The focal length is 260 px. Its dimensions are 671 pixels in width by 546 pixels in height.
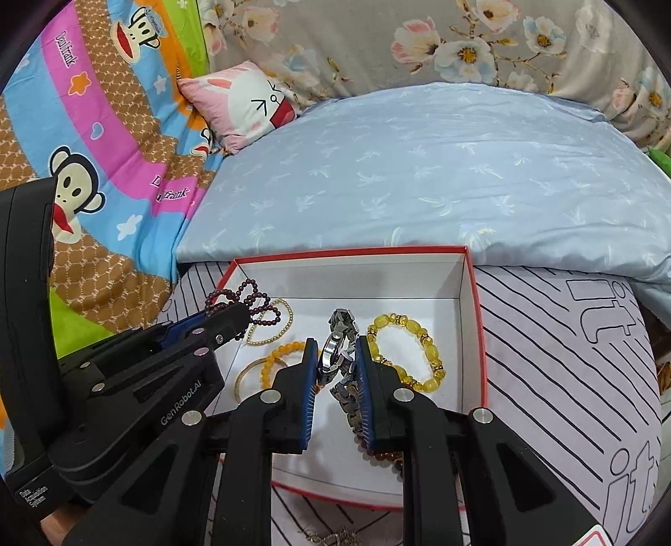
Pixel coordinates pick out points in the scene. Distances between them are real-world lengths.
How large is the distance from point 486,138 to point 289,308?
0.459 meters

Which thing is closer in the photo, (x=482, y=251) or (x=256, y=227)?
(x=482, y=251)

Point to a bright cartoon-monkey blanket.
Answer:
[105,126]

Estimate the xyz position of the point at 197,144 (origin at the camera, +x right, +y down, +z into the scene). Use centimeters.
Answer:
(-40.0, -39.7, 59.0)

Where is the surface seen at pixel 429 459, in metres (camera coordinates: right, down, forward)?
(0.023, 0.043, 0.050)

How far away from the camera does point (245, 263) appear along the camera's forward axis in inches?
10.32

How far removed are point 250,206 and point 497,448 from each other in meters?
0.427

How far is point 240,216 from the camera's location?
1.255 ft

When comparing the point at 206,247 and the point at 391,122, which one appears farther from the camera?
the point at 391,122

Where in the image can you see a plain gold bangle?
[243, 378]

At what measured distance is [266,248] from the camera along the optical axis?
311 mm

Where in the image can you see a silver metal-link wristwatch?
(340, 357)

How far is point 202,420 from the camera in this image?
0.205 feet

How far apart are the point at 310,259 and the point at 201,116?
0.811m

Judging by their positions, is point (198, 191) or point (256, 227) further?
point (198, 191)

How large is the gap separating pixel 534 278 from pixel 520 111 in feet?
2.058

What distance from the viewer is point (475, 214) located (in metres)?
0.247

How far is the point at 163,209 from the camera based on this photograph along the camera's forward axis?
0.437 meters

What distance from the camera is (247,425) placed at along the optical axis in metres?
0.063

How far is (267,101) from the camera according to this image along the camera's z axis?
70.7 centimetres
